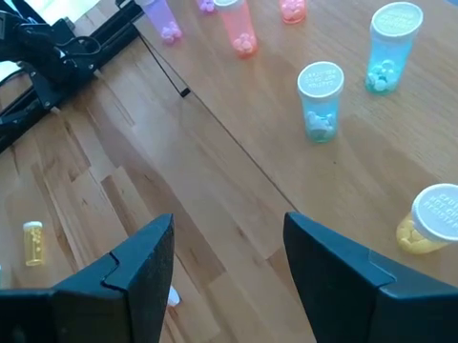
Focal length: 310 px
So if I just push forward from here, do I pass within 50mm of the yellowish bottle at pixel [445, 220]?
No
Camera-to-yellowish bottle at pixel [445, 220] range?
Looks like 136mm.
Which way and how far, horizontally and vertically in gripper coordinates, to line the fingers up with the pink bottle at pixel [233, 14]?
Move the gripper 12mm right and 88mm up.
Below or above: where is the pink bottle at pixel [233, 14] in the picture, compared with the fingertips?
The pink bottle at pixel [233, 14] appears above the fingertips in the picture.
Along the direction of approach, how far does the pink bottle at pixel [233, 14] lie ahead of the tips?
I'd say 183mm.
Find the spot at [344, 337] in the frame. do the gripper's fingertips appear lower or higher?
In the frame, the gripper's fingertips appear higher than the spot at [344, 337].
